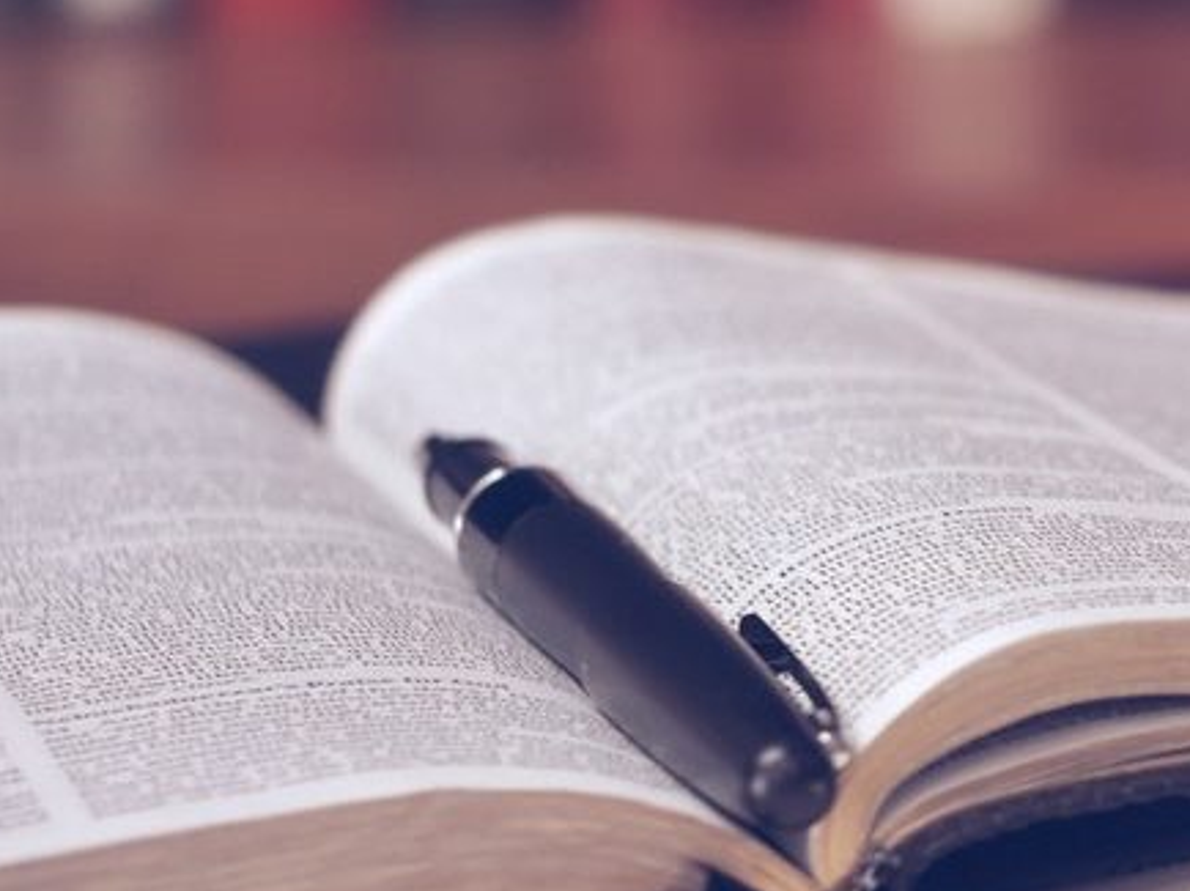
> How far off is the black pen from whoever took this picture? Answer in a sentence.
The camera is separated from the black pen by 53.7 centimetres.
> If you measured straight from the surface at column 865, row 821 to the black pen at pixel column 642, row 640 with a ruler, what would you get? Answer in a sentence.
The Euclidean distance from the surface at column 865, row 821 to the black pen at pixel column 642, row 640 measures 3.5 centimetres.
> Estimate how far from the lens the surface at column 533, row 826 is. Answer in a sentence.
From the viewpoint of this photo, the surface at column 533, row 826 is 51.1 centimetres away.
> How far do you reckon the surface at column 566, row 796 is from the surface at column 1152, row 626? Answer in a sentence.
The direct distance between the surface at column 566, row 796 and the surface at column 1152, row 626 works out to 5.6 centimetres.
